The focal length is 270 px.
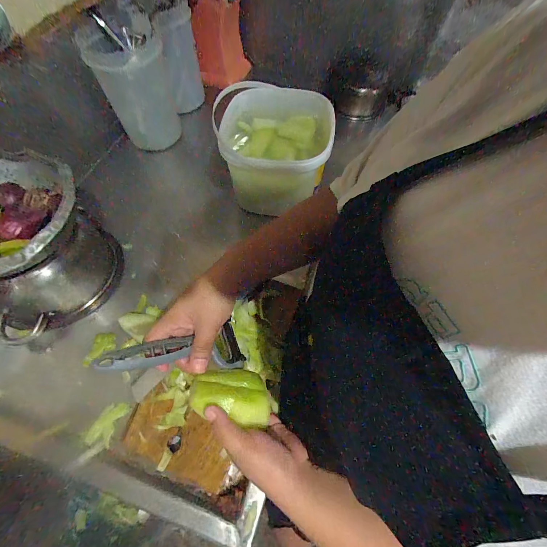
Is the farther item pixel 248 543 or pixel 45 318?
pixel 45 318

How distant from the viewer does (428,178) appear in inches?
7.37

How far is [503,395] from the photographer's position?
0.14 metres

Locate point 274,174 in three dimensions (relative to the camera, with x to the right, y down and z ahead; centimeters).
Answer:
(0.2, -18.7, 51.1)

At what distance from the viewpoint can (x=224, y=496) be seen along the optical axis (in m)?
0.40

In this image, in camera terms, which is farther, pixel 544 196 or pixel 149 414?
pixel 149 414

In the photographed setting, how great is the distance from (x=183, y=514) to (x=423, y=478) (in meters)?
0.36

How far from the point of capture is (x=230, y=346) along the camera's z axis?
12.80 inches

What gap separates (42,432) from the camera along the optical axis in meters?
0.43

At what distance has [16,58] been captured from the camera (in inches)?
18.69

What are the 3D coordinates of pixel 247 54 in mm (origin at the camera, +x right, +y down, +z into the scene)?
(-74, -627, 777)

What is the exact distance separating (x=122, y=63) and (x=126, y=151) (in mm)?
214

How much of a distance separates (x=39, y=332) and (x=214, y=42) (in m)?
0.91

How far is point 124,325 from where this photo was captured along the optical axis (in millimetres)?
484

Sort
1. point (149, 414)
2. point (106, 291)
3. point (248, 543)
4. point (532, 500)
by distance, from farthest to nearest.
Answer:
point (106, 291), point (149, 414), point (248, 543), point (532, 500)

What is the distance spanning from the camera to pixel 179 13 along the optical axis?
2.028 feet

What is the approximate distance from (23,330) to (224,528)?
0.48m

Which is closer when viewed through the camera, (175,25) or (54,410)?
(54,410)

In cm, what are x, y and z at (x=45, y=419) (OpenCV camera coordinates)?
(-36.7, 23.6, 43.7)

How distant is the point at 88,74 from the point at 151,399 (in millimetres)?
629

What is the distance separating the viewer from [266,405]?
0.29 metres

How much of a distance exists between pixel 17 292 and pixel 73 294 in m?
0.08

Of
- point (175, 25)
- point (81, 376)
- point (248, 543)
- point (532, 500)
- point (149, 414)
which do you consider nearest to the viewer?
point (532, 500)
